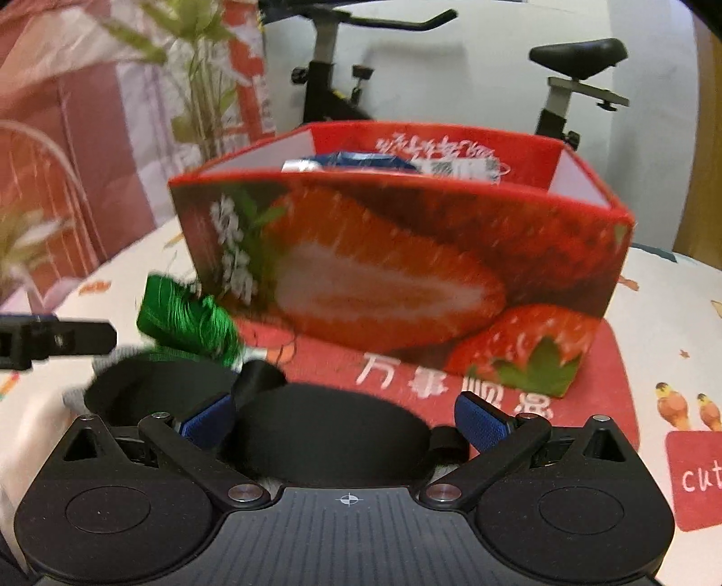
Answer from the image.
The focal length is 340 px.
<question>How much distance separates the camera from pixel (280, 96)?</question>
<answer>101cm.</answer>
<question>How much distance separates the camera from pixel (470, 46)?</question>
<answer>70cm.</answer>
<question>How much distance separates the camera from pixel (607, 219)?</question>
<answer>11cm.</answer>
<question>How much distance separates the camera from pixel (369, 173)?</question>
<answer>16cm.</answer>
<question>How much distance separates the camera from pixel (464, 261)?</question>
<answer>16cm.</answer>
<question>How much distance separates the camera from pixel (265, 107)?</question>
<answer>66cm.</answer>
